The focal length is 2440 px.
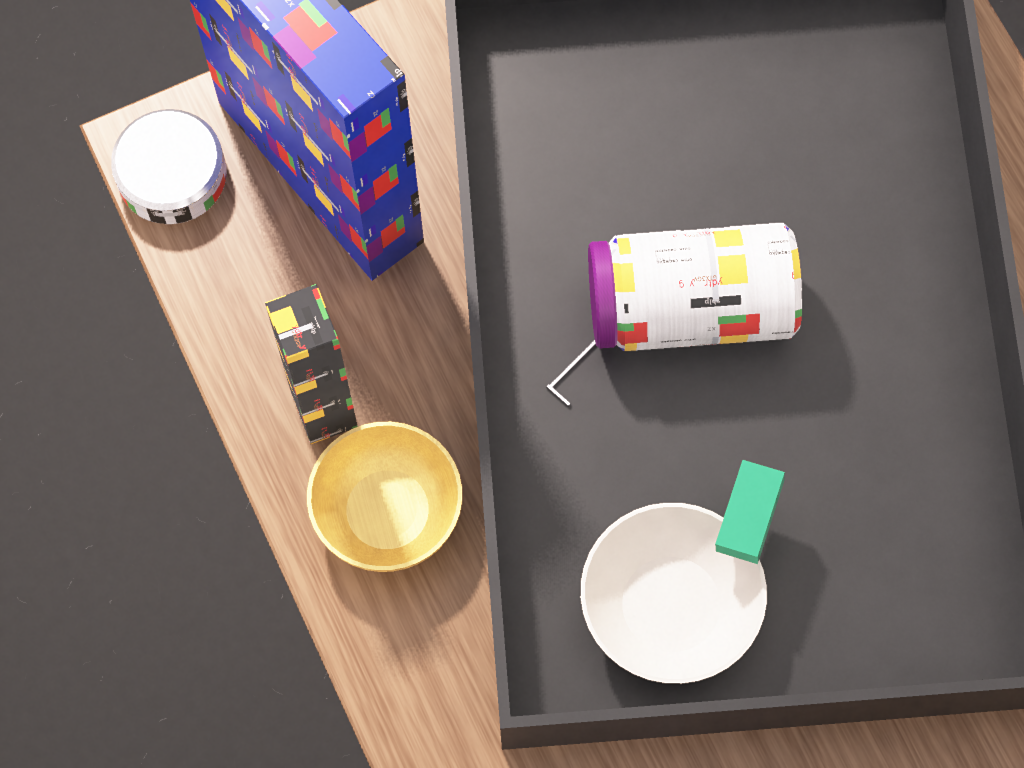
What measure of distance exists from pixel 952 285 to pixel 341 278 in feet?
1.523

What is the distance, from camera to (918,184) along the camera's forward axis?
6.154ft

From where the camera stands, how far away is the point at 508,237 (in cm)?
186.5

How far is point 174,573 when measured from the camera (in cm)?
262.7

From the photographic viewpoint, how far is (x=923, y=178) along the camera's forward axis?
1877mm

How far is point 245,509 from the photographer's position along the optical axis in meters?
2.650

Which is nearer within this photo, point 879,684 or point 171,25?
point 879,684

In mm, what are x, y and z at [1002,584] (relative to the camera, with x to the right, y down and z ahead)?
(356, 146, 1769)

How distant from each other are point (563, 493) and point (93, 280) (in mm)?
1093

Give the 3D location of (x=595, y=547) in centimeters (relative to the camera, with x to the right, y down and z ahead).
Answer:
(6.0, 11.7, 174.1)

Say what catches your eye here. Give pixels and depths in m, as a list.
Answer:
- bowl (671, 595): 1.765 m
- jar (695, 287): 1.760 m

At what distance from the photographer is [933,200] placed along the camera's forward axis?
1871mm

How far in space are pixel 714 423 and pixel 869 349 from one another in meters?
0.132

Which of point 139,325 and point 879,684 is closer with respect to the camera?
point 879,684

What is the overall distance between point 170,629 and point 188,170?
0.874 meters

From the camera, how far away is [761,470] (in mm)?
1734

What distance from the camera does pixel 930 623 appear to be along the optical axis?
69.27 inches
